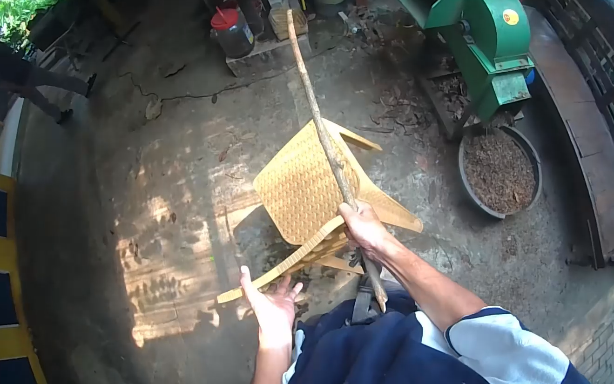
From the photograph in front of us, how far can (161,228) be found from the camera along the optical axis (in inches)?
68.84

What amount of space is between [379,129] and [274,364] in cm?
148.5

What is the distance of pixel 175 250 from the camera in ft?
5.528

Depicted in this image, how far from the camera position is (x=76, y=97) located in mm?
2249

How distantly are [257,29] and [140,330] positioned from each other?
2.328 metres

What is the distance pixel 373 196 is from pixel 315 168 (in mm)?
217

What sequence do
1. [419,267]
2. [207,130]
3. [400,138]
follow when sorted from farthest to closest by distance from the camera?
[207,130]
[400,138]
[419,267]

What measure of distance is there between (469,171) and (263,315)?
1293 millimetres

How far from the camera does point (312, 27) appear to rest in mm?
2047

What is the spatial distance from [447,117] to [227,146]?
4.674ft

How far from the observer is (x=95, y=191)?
77.24 inches

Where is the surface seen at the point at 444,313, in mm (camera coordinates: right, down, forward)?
(227, 195, 398)

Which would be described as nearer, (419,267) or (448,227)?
(419,267)

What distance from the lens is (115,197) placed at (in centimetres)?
192.2

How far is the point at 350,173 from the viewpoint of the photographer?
867 mm

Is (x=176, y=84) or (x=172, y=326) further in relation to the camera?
(x=176, y=84)

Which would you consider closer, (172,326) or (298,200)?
(298,200)

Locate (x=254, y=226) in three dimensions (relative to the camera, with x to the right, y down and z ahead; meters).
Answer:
(-0.301, 0.200, 1.627)

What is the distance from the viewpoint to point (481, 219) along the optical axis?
4.672 ft

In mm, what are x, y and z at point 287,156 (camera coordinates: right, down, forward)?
(-71, -128, 1030)

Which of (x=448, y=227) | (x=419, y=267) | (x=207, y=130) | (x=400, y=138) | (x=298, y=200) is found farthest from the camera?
(x=207, y=130)

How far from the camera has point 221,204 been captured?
1.728 meters

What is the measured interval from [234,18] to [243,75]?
1.529ft
